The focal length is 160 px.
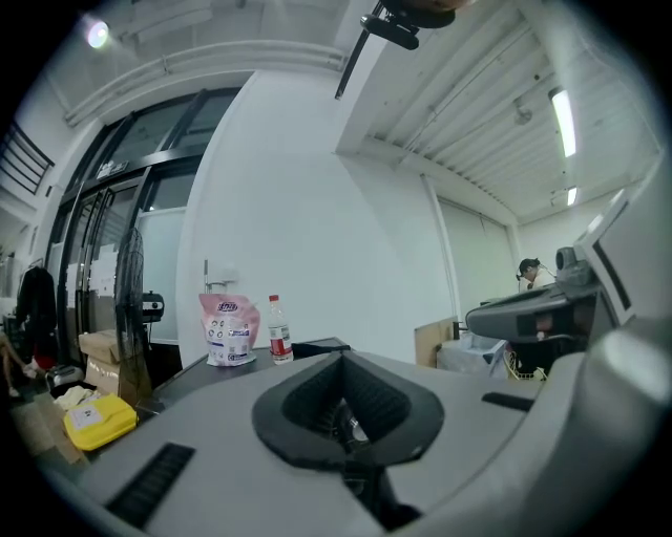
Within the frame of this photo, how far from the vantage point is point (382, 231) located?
4.060 feet

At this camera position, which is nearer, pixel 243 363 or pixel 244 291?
pixel 243 363

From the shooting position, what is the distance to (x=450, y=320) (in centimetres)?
130.9

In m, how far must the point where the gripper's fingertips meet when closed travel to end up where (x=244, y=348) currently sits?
0.507

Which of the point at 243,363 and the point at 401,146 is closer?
the point at 243,363

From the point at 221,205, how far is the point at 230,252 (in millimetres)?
360

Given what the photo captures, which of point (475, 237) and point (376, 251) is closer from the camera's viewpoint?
point (376, 251)

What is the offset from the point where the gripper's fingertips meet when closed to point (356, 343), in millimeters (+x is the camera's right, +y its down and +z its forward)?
(126, 431, 920)

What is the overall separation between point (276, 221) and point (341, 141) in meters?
0.922

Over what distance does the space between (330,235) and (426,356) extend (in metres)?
1.283

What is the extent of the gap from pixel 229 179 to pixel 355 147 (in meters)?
1.094

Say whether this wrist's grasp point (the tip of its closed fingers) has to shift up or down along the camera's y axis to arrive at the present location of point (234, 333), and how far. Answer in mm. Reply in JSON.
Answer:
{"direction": "down", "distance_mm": 143}

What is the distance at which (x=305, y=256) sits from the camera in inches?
39.90

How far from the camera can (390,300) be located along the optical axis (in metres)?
1.157

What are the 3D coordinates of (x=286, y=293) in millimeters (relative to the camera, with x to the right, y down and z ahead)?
(-313, 124, 946)

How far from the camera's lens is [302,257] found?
39.70 inches

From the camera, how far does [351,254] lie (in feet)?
3.663

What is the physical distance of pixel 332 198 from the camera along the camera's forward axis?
1143 mm

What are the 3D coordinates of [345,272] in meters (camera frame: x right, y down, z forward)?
(0.062, -0.006, 1.083)

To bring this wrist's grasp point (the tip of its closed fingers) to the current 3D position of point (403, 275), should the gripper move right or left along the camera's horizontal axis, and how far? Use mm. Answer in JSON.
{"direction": "right", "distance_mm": 537}

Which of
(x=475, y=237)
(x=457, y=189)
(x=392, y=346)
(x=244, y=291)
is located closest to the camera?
(x=244, y=291)

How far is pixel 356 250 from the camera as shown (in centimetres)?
113.4

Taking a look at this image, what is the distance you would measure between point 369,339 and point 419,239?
100.0cm

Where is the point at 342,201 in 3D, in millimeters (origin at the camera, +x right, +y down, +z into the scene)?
(46, -555, 1167)

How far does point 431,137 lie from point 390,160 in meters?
0.556

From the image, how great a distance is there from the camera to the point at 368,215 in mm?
1219

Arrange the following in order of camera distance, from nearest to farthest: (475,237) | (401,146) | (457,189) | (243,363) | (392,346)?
(243,363)
(392,346)
(401,146)
(457,189)
(475,237)
